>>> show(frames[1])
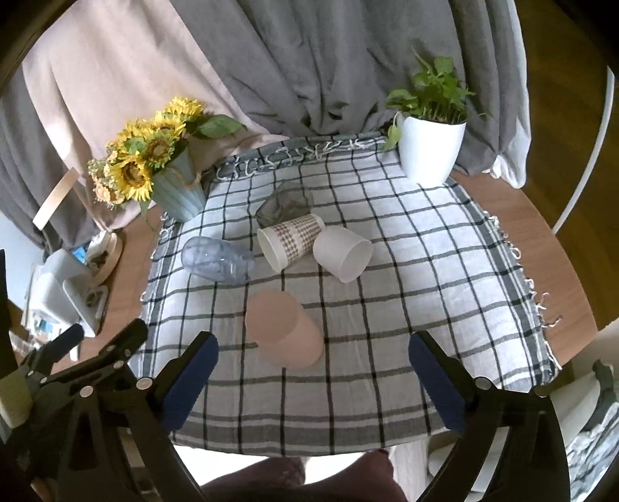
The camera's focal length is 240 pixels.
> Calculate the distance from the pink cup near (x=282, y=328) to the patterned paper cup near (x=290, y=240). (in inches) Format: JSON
{"result_in": 6.0}
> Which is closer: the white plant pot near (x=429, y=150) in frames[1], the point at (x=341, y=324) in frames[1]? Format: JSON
{"result": "point at (x=341, y=324) in frames[1]"}
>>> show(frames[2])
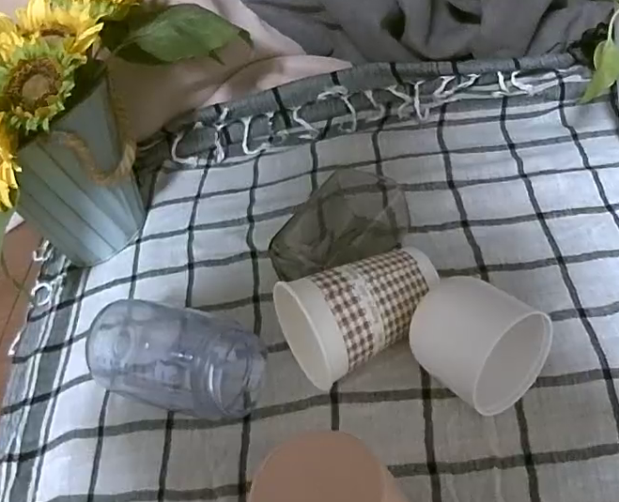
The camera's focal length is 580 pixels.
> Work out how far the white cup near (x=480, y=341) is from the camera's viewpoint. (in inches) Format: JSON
{"result_in": 11.5}
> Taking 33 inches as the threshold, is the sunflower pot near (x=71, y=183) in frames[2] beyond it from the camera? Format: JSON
{"result": false}
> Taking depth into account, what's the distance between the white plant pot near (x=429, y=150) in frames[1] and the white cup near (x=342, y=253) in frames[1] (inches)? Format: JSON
{"result_in": 10.6}
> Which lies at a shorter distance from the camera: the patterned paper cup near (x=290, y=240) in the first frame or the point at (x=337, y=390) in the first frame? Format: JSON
{"result": "point at (x=337, y=390) in the first frame"}
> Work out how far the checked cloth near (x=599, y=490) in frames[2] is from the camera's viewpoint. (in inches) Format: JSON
{"result_in": 10.6}
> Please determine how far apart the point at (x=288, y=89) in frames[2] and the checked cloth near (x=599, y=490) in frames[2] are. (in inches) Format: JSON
{"result_in": 19.2}
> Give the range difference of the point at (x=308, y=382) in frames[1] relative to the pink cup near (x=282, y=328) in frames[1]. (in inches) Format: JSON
{"result_in": 2.4}
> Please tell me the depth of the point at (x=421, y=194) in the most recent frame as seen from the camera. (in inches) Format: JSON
{"result_in": 19.3}
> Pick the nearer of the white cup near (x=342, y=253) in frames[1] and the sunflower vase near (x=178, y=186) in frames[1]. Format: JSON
{"result": "white cup"}
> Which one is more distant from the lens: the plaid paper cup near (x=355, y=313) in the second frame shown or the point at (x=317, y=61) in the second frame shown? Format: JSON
{"result": "point at (x=317, y=61) in the second frame shown"}
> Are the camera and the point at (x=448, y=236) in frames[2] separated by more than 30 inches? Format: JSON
{"result": false}
